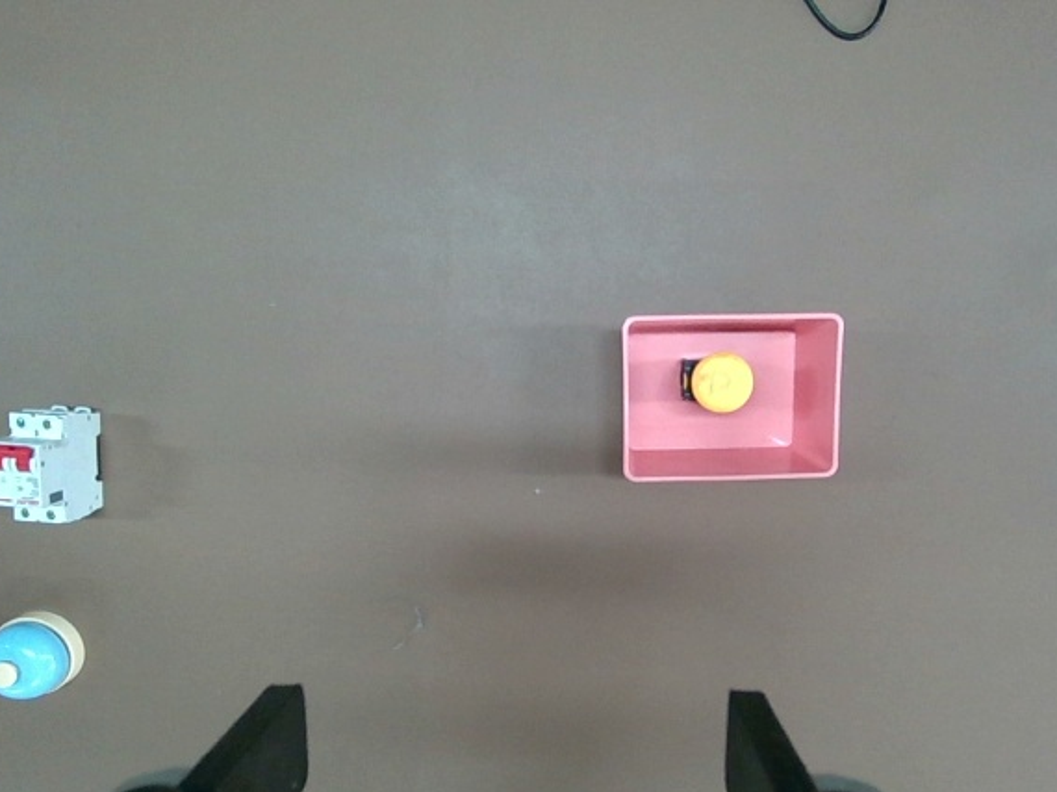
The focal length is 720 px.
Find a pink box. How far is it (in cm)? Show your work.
Location: (781, 436)
Edge pixels: (624, 399), (839, 395)
Span in the image = sqrt((839 - 624)^2 + (399 - 395)^2) = 215 px
True span: about 15.1 cm
Distance = focal length * true span / span in the image = 720 * 15.1 / 215 = 50.6 cm
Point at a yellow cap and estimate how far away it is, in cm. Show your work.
Location: (724, 381)
Edge pixels: (692, 383), (751, 383)
Span in the image = 751 - 692 = 59 px
True span: about 3.8 cm
Distance = focal length * true span / span in the image = 720 * 3.8 / 59 = 46.4 cm
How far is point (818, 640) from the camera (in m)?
0.572
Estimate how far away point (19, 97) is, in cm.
49.4
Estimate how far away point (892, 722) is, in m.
0.585
